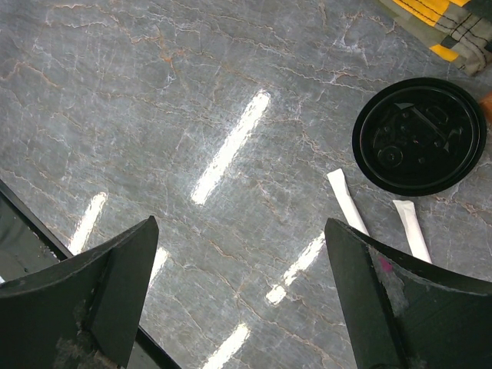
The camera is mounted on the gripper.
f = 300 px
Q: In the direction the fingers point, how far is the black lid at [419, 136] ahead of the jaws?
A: 105 millimeters
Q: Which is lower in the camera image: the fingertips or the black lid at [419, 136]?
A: the fingertips
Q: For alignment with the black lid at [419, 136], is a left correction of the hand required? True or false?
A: false
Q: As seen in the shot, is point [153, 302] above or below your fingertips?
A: below
